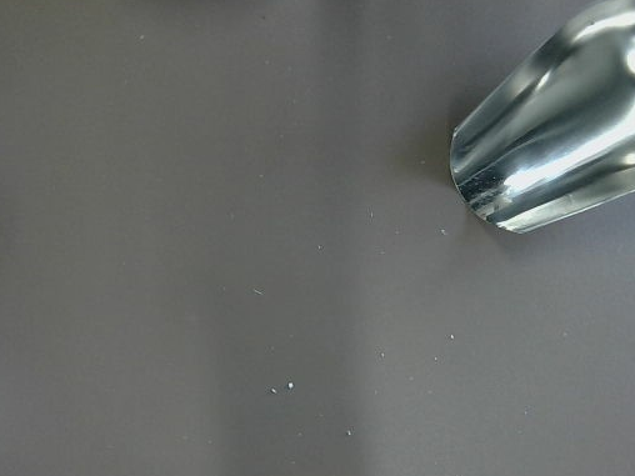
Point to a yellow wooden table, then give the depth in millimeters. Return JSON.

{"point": null, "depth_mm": null}

Tell me the distance from the viewpoint to the spot at (141,108). Use millimeters. Return JSON.

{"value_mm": 369}

Depth estimate for the metal scoop, please. Use millimeters. Return JSON.

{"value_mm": 304}

